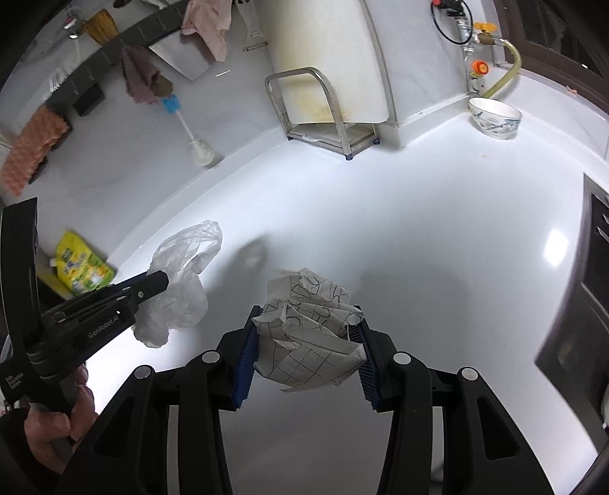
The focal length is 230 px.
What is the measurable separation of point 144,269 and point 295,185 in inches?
13.07

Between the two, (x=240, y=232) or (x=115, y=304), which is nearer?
(x=115, y=304)

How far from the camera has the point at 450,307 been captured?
175 mm

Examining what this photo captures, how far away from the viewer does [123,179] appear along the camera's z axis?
353 millimetres

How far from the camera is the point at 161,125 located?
0.340 meters

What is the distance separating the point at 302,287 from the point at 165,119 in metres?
0.458

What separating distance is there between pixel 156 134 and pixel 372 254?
0.453 meters

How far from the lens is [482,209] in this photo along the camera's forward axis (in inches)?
8.65

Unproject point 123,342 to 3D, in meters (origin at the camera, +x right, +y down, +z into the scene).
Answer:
(-0.299, 0.136, 0.278)

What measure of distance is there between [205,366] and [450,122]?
550mm

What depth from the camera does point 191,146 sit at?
40.1cm

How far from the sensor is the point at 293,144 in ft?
1.564

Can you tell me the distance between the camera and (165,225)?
1.484ft

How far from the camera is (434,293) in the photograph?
0.619ft

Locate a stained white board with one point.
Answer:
(327,57)

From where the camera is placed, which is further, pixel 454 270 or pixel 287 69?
pixel 287 69

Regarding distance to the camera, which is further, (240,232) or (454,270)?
(240,232)

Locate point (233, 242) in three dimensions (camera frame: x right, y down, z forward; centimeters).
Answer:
(-10.4, -2.4, 32.5)

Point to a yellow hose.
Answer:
[506,72]

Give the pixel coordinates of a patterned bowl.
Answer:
[495, 115]
